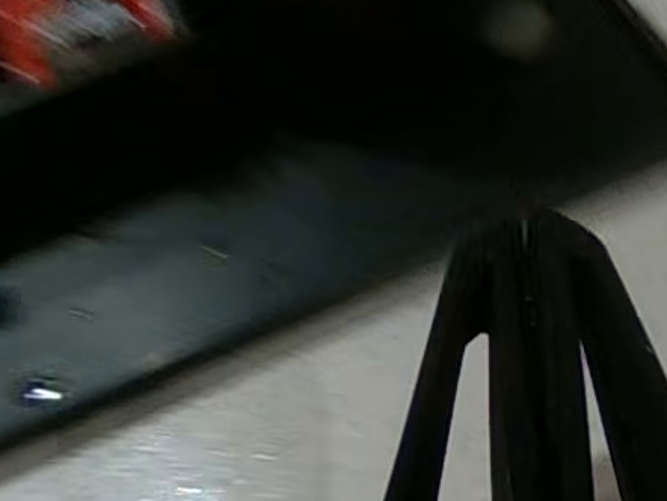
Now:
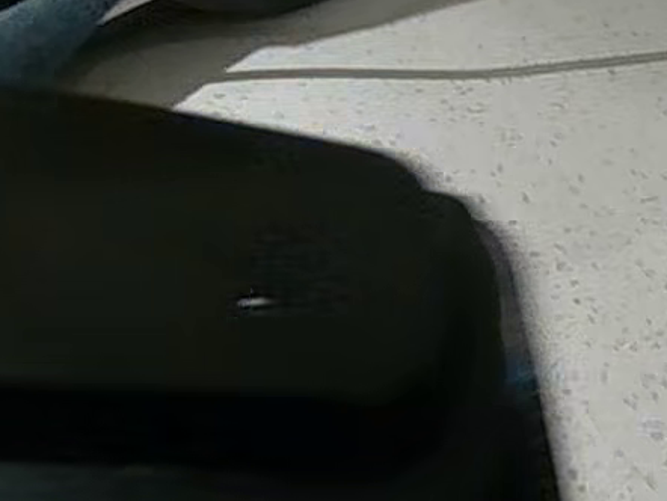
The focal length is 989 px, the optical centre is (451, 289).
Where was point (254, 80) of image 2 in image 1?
out of view
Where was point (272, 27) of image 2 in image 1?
out of view
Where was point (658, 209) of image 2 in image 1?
out of view
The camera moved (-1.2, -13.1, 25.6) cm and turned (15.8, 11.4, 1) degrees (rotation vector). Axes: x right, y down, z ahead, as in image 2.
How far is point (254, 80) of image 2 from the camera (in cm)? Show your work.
Match in image 1: out of view, so can't triangulate
Depth ≈ 40.6 cm
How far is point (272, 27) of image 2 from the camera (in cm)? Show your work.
Match in image 1: out of view, so can't triangulate
Depth ≈ 43.6 cm
